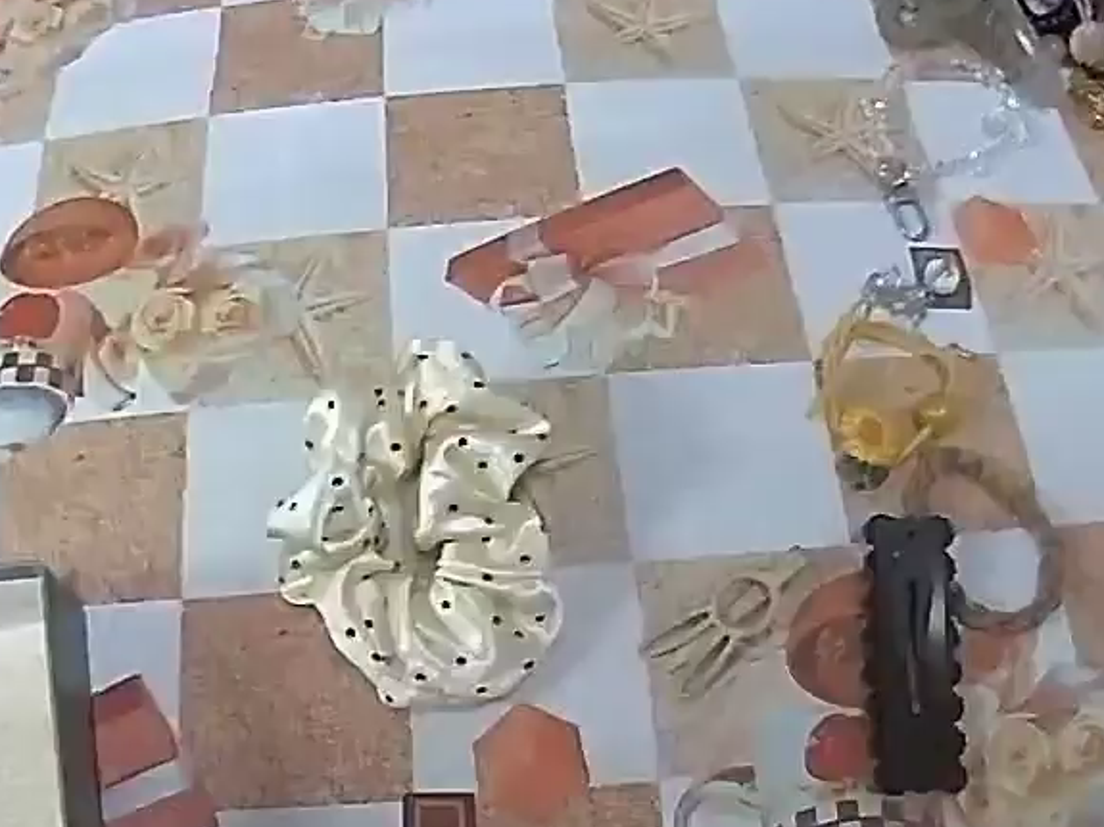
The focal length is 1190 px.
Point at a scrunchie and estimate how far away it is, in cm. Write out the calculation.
Pixel: (413, 551)
Edges: (401, 368), (422, 701)
Size in pixels = √((422 - 401)² + (701 - 368)²) = 334 px
Physical size ≈ 9.2 cm
Depth = focal length × physical size / size in pixels = 1190 × 9.2 / 334 = 32.8 cm
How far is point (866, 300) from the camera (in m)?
0.379
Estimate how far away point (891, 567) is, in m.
0.330
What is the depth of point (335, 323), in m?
0.377
